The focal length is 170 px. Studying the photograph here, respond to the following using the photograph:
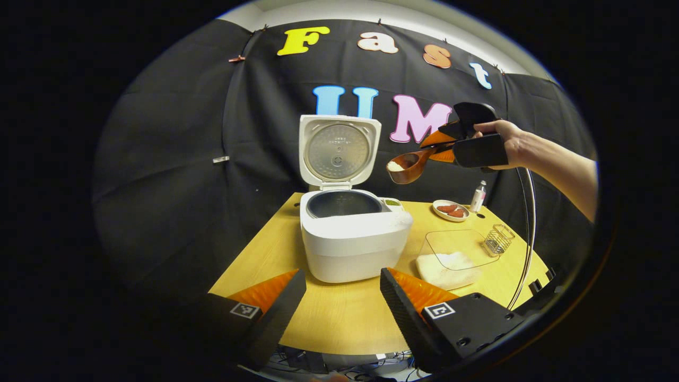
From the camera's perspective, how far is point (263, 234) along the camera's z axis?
0.524 metres

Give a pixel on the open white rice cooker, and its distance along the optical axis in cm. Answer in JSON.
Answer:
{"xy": [352, 233], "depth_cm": 28.7}

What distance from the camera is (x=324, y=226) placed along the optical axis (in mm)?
294

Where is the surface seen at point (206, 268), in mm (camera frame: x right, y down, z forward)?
(-705, 442, 601)

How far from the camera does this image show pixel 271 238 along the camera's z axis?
50.6 cm

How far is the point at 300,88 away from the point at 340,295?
99.0cm

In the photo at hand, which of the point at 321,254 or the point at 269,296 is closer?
the point at 269,296

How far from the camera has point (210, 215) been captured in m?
0.682

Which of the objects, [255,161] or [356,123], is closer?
[356,123]

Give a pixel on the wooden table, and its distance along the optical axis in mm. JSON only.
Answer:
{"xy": [339, 313], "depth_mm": 270}

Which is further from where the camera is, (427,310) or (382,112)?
(382,112)

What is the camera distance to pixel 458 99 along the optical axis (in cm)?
65.2

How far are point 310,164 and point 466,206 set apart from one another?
0.899 metres

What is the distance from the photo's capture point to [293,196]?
86.5 centimetres

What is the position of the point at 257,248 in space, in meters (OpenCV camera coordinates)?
(-0.254, 0.184, 0.450)

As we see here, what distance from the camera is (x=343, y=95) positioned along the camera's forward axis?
725 millimetres

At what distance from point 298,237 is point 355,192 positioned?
0.250 meters

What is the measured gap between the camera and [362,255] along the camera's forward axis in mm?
311

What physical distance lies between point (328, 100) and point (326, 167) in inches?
19.61
